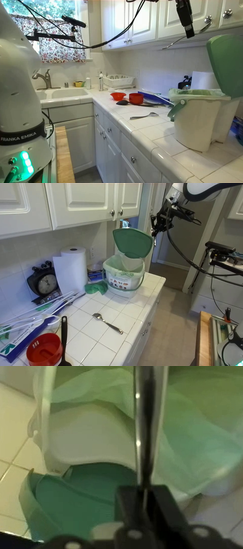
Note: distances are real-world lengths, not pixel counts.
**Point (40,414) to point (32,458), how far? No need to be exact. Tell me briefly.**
Best guess: 13 inches.

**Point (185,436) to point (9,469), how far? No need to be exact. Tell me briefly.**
Best guess: 12 inches.

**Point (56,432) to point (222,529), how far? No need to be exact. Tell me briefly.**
Best guess: 19 inches.

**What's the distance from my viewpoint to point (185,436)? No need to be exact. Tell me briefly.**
About 20 inches from the camera.

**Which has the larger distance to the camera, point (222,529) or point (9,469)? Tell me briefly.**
I think point (222,529).

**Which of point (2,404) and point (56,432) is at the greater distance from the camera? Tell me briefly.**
Point (2,404), I'd say.

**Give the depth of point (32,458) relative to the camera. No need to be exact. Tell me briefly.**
The camera is 27 inches from point (32,458).

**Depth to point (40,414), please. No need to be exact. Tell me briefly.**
14 inches or so.

